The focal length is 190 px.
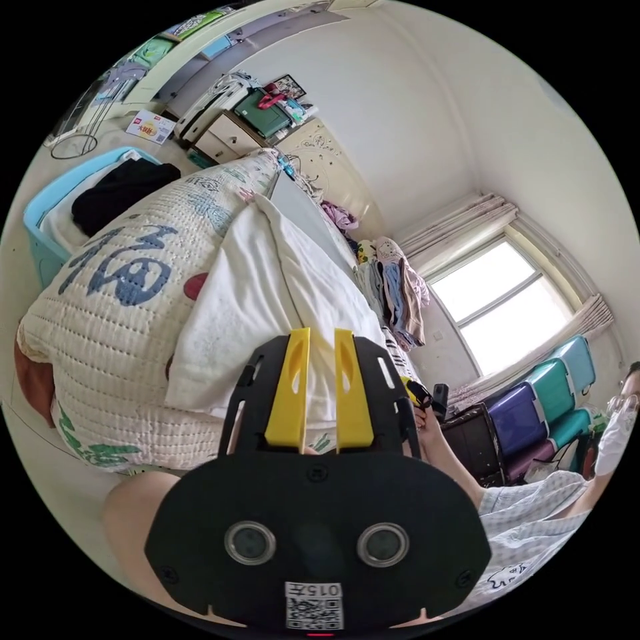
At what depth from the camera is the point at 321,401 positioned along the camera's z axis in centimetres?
22.5

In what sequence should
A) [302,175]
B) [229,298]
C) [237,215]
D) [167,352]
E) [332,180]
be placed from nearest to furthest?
1. [167,352]
2. [229,298]
3. [237,215]
4. [302,175]
5. [332,180]

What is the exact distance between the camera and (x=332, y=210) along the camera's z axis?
219.9 cm

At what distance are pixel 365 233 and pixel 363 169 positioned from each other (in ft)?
3.432

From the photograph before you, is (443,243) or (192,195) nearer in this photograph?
(192,195)

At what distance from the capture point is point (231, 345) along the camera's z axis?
0.464ft

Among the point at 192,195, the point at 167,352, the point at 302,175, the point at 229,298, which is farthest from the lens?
the point at 302,175

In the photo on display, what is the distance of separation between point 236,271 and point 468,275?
3.203 m

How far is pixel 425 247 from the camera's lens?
2.460 metres

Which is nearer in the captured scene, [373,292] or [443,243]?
[373,292]

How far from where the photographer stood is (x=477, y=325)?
1964 millimetres

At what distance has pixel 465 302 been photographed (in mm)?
2184

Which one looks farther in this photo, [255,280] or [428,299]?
[428,299]

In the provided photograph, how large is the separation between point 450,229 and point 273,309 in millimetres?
3273

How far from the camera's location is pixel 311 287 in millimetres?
278

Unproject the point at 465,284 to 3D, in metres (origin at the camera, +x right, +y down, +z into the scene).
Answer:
(2.135, -0.619, 2.268)

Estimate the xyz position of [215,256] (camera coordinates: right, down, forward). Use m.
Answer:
(-0.122, -0.079, 0.185)

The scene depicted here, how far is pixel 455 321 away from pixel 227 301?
110.12 inches

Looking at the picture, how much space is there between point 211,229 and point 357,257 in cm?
222.2

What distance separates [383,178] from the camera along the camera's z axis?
2171mm

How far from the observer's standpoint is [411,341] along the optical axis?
3.565ft

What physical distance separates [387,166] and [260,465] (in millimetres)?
3200

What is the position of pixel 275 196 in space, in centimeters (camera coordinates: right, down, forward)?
(-16.4, -45.3, 55.1)
